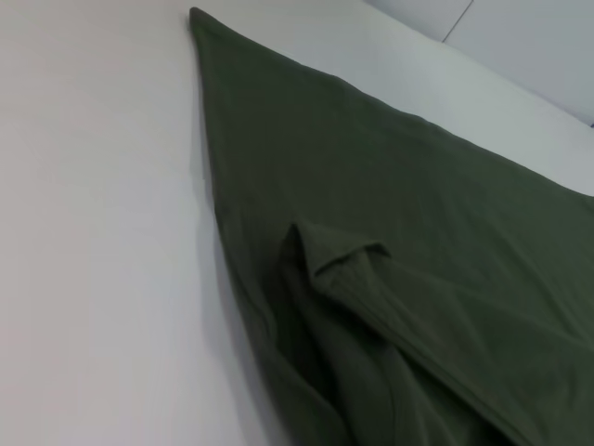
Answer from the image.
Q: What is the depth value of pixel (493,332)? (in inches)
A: 13.4 inches.
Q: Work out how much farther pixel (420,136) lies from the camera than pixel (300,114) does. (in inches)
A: About 3.9 inches.
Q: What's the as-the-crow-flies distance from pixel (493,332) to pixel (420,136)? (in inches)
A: Close to 9.3 inches.
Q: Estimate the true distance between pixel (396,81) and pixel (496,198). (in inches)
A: I'd say 7.2 inches.
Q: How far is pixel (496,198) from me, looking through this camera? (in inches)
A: Close to 19.9 inches.
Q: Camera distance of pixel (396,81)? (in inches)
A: The camera is 24.1 inches from pixel (396,81).
